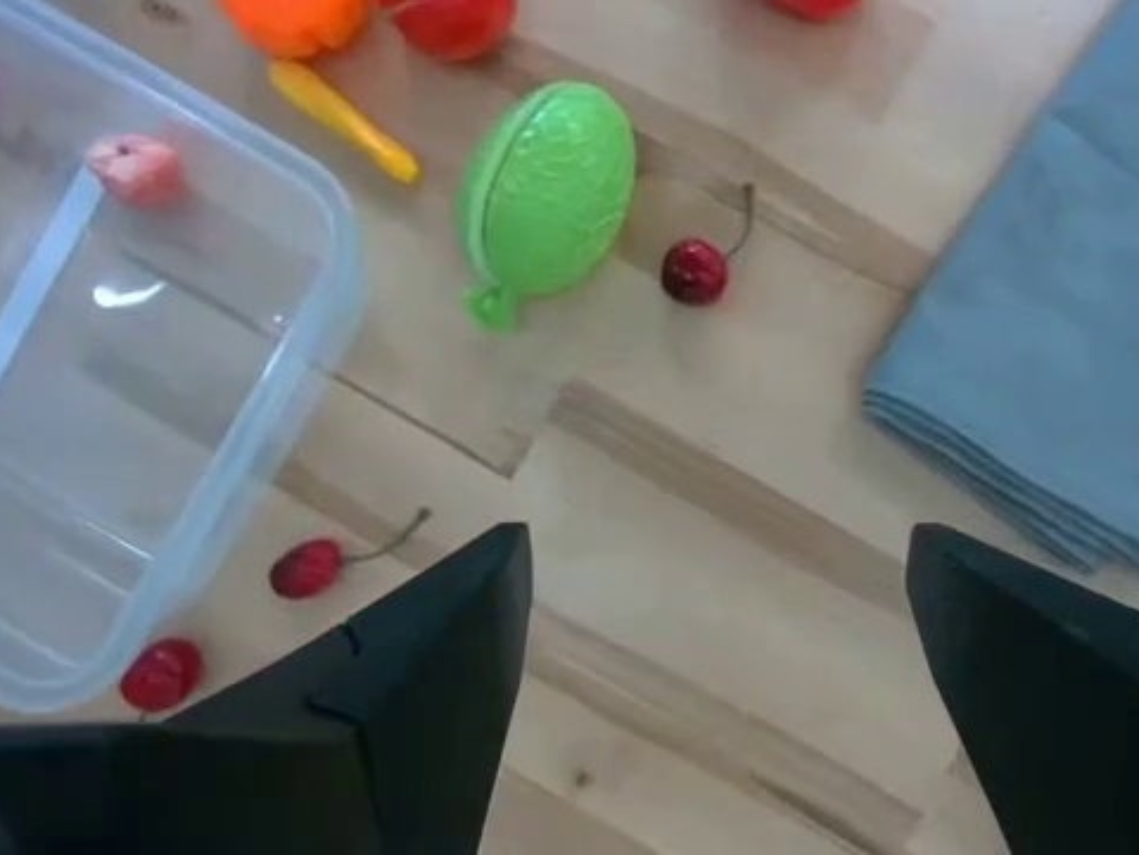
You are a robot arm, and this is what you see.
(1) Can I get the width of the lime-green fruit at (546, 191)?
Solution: Approx. 6.8 cm
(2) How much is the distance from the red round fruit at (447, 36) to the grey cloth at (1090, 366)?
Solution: Approx. 24.2 cm
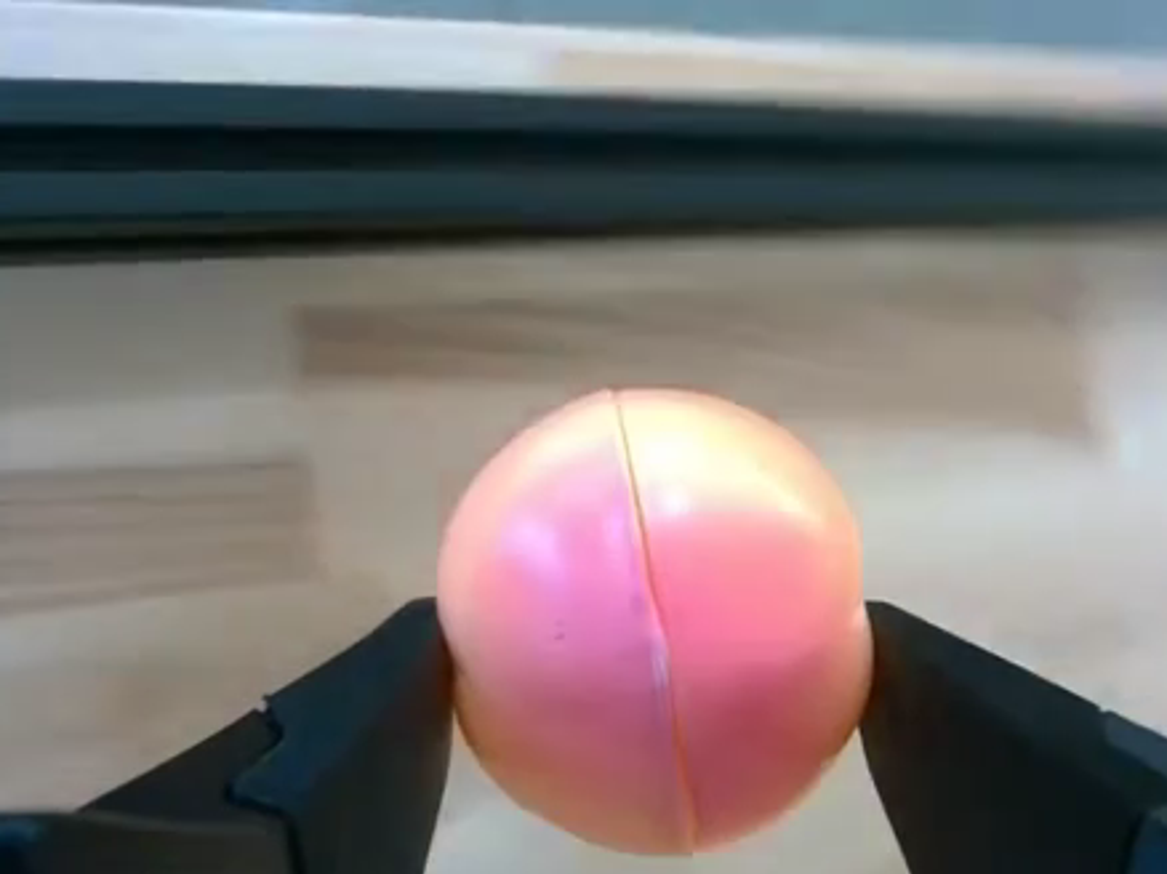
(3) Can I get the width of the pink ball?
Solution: Approx. 4.5 cm
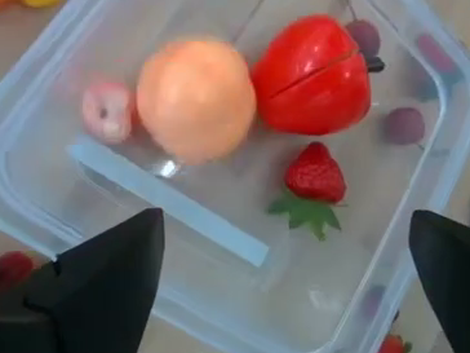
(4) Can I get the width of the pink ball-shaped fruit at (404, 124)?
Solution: Approx. 2.4 cm
